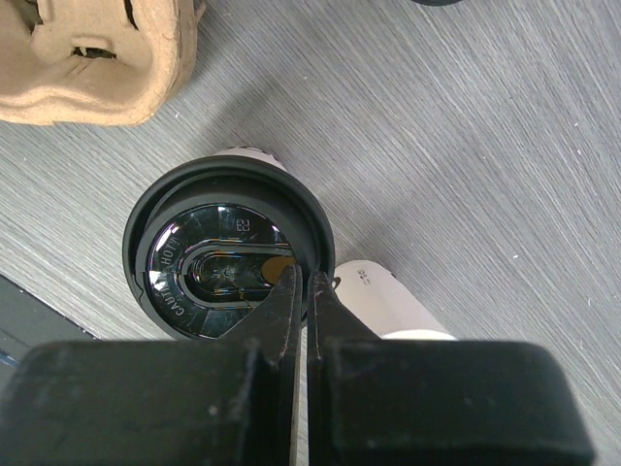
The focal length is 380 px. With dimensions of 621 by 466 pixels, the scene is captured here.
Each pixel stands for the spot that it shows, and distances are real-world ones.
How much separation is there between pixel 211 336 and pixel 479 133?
8.91 inches

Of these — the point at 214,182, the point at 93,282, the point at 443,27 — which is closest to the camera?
the point at 214,182

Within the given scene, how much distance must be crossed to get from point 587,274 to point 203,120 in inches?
13.34

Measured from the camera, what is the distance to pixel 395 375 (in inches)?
1.28

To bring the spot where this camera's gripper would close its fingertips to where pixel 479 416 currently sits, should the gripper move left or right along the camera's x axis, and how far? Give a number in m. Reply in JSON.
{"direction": "right", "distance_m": 0.016}

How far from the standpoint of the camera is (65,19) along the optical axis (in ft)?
0.604

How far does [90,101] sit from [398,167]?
0.630 feet

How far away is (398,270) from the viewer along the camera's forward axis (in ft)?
1.000

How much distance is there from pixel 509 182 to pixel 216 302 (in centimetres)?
23.9

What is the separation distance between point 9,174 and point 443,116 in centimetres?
29.2

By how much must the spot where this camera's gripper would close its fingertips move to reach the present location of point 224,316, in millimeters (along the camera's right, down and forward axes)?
(-33, 16, 6)

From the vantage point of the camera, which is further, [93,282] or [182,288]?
[93,282]

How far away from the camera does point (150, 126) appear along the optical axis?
24.4cm

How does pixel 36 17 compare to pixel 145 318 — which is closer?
pixel 36 17

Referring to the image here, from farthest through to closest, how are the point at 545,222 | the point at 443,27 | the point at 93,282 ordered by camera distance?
the point at 545,222
the point at 93,282
the point at 443,27

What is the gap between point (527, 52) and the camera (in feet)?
0.823

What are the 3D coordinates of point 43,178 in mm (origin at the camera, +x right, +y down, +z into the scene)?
(-178, -36, 248)

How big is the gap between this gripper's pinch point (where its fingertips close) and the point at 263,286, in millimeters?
18

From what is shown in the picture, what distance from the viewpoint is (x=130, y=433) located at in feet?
0.097

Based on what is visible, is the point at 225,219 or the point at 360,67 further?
the point at 360,67

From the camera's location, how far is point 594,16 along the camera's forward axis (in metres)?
0.247

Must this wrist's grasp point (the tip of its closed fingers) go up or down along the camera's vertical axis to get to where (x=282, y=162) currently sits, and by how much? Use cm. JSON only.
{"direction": "up", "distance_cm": 6.6}

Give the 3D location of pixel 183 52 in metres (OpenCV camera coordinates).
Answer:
(-0.060, -0.084, 0.177)

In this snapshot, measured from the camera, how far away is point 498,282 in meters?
0.320

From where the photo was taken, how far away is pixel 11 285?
27.4 cm

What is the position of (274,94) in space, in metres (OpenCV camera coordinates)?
(-0.024, -0.089, 0.244)

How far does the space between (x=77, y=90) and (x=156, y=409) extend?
0.178 m
